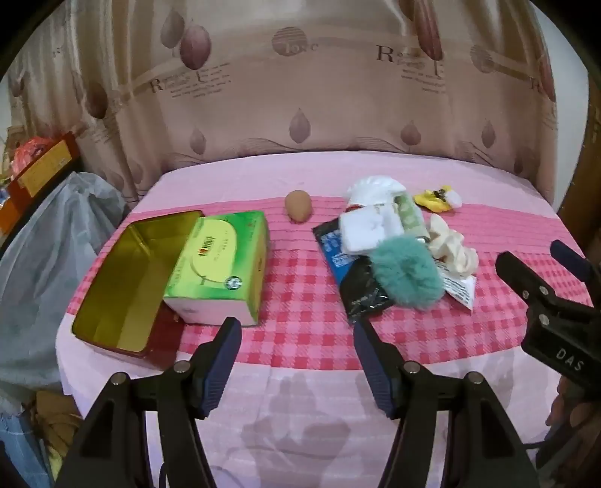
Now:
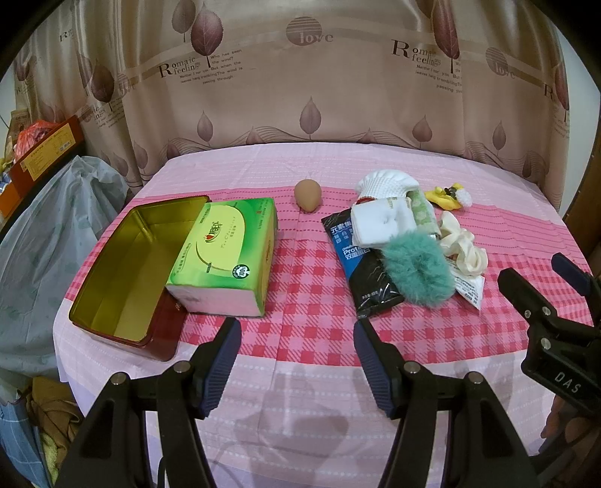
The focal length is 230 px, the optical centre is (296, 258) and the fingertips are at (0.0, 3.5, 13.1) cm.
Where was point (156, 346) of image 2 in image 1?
[156, 356]
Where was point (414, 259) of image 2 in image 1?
[402, 263]
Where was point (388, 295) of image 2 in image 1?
[378, 300]
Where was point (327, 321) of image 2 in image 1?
[320, 327]
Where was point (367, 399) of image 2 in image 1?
[361, 402]
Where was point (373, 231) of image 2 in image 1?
[361, 238]
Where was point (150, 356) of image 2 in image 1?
[151, 366]
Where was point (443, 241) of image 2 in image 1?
[432, 243]
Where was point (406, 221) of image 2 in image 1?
[393, 226]
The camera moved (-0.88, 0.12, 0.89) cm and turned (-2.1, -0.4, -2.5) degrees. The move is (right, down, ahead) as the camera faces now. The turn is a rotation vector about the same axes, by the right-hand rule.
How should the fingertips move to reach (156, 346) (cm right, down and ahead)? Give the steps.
Same point in image 1: (156, 356)
Lens distortion: too large to triangulate
Depth ≈ 18.4 cm
Right of the camera ≈ -13.8 cm
Down from the camera ≈ 8.7 cm
From the fingertips = (right, down, depth) - fingertips = (-13.8, 8.7, 18.4) - (0.0, 3.5, 13.1) = (-13.8, 5.2, 5.3) cm
Between the fingers? no
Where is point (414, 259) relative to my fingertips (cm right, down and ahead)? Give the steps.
Same point in image 1: (402, 263)
Lens distortion: too large to triangulate
Depth ≈ 21.2 cm
Right of the camera ≈ 11.9 cm
Down from the camera ≈ 0.2 cm
From the fingertips = (right, down, depth) - fingertips = (11.9, 0.2, 21.2) - (0.0, 3.5, 13.1) = (11.9, -3.3, 8.1) cm
Between the fingers? no
